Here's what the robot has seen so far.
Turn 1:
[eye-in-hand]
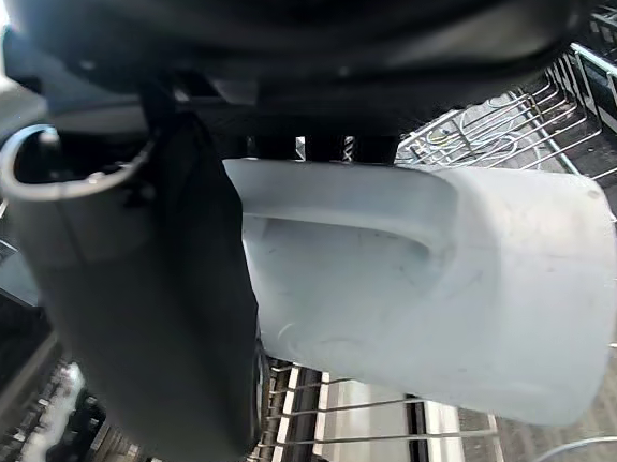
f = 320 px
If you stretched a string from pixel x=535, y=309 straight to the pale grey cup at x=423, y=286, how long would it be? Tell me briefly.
Roughly 1.0 in.
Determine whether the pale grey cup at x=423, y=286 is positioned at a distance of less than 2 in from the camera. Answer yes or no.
No
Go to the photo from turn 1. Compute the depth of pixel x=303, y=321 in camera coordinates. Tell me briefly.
Looks like 3.6 in.
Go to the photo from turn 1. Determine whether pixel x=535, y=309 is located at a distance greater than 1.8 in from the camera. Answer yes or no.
Yes
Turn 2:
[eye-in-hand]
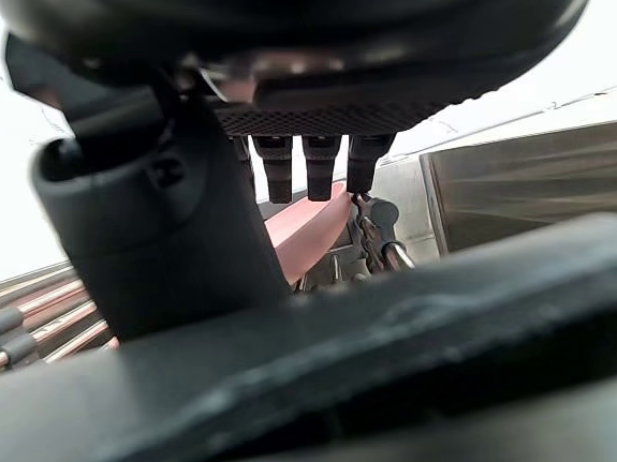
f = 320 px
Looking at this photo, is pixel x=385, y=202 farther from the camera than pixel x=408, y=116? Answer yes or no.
Yes
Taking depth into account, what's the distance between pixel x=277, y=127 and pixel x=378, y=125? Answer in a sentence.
It's about 0.9 in.
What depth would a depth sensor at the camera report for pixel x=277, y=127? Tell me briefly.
Maybe 3.1 in.
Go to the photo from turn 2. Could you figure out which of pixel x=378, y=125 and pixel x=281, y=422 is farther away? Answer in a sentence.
The more distant is pixel x=378, y=125.
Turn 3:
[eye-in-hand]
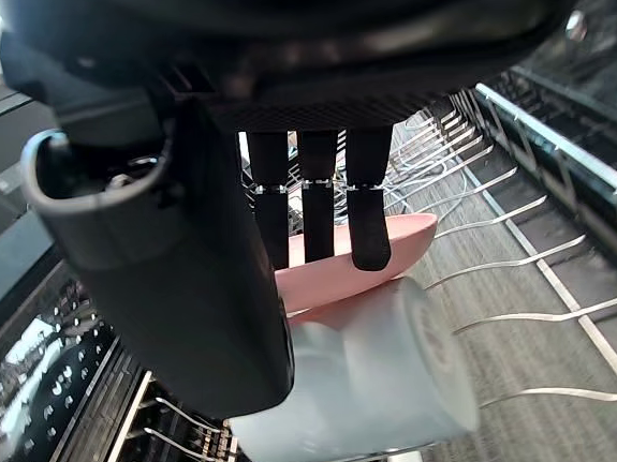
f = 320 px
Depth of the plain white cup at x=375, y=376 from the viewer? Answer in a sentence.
The depth is 5.1 in.
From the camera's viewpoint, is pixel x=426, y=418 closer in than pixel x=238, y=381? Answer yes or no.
No
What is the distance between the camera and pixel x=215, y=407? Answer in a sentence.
Pixel x=215, y=407 sits about 2.9 in away.
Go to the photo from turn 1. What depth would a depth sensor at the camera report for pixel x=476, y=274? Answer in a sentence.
It's about 3.3 in away.
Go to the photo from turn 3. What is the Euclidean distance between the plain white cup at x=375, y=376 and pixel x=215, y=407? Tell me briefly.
Just about 3.0 in.
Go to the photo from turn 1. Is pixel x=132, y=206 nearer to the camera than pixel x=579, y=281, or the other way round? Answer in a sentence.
Pixel x=132, y=206 is closer to the camera.
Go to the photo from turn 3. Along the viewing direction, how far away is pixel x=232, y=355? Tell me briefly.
Maybe 2.5 in.
